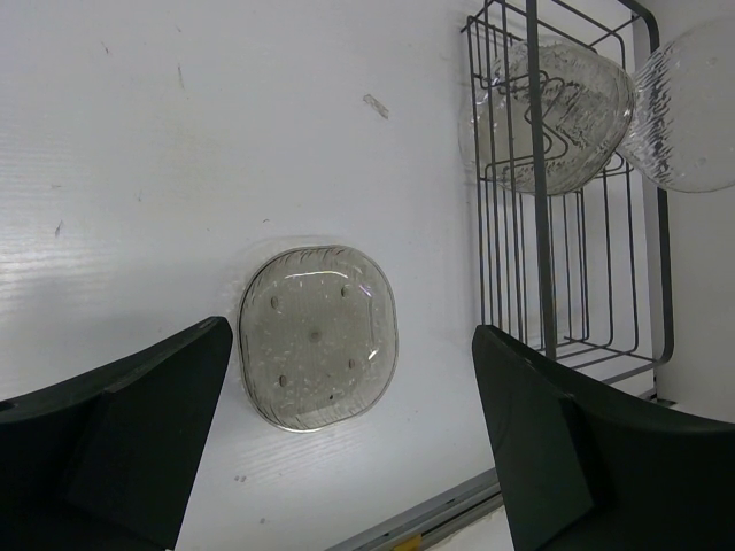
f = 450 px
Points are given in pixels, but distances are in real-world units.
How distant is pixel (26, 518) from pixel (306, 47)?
The distance is about 38.4 centimeters.
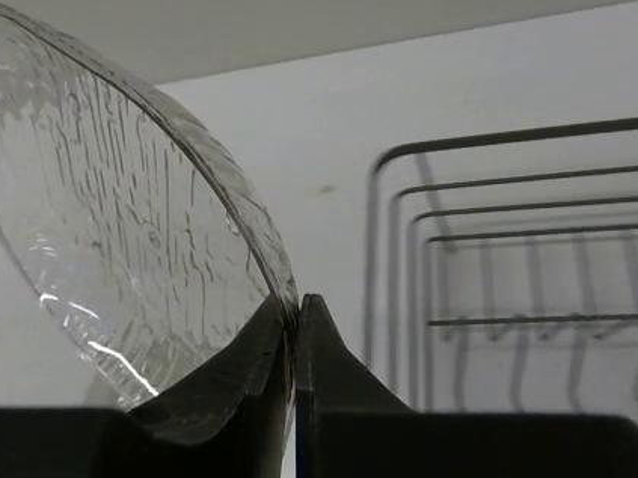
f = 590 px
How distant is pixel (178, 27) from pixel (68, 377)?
The distance is about 31.3 centimeters.
